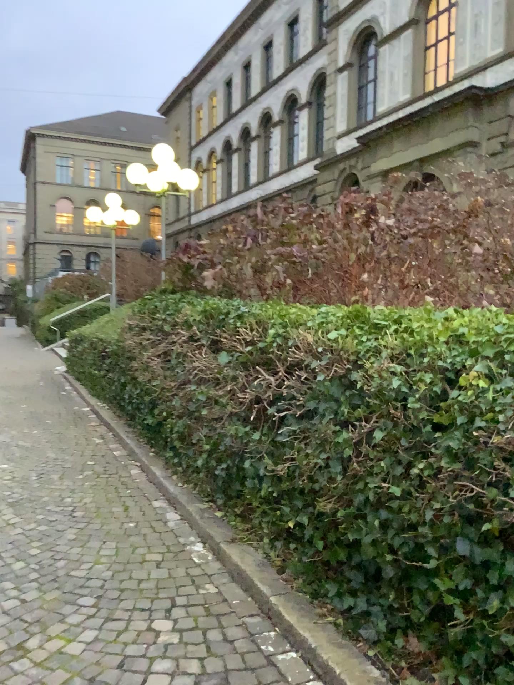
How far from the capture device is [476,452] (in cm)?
191

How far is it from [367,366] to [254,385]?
1079mm

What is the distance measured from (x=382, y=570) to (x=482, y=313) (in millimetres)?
1139

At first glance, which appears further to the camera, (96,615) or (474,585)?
(96,615)

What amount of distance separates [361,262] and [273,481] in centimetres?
202

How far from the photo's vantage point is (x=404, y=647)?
2.23 meters

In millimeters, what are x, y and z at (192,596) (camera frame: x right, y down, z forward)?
(-318, 1320, 2855)

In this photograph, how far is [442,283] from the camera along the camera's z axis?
13.6 feet

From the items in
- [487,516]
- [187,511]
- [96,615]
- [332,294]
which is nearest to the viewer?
[487,516]

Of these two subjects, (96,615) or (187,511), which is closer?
(96,615)

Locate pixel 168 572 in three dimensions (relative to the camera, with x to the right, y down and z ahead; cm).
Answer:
(-48, 130, 311)

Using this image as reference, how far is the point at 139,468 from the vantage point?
16.3 ft

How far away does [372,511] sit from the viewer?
7.70ft

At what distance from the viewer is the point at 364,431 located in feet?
8.04

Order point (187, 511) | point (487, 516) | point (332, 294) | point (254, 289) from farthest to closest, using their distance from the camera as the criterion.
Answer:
point (254, 289) > point (332, 294) > point (187, 511) > point (487, 516)

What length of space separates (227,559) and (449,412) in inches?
69.9

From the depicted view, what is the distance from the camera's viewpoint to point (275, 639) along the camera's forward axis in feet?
8.05

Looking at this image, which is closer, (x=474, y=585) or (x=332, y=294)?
(x=474, y=585)

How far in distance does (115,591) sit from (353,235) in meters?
3.13

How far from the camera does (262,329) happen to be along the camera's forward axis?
144 inches

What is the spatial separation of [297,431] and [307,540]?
1.80 ft

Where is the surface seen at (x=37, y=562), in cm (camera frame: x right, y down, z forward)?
(-124, 129, 322)

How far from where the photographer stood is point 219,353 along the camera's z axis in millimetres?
3832
